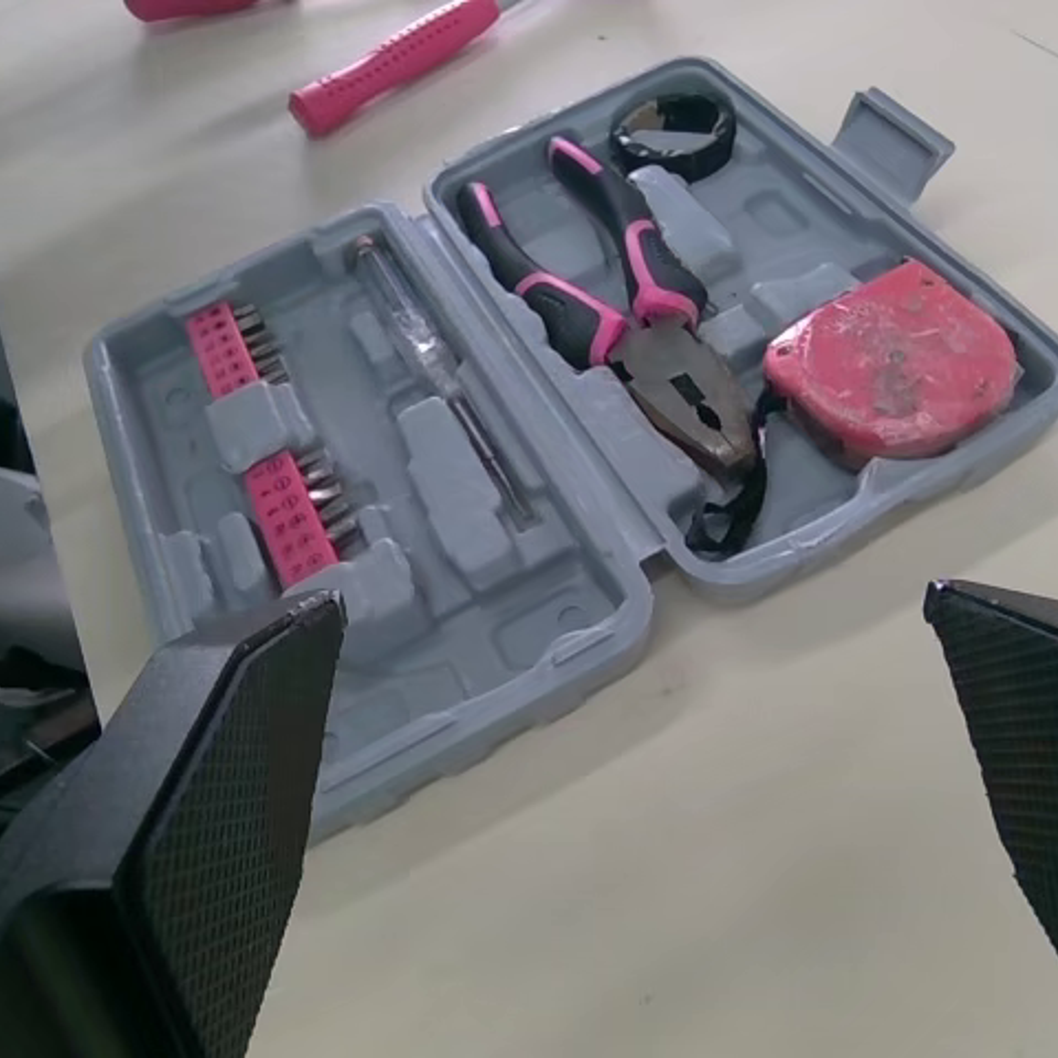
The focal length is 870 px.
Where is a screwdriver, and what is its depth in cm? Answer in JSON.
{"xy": [422, 342], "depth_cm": 27.6}
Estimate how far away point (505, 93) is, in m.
0.37
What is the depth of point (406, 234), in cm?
29.9
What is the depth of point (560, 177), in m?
0.31
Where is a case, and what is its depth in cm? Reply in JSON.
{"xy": [490, 627], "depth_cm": 22.4}
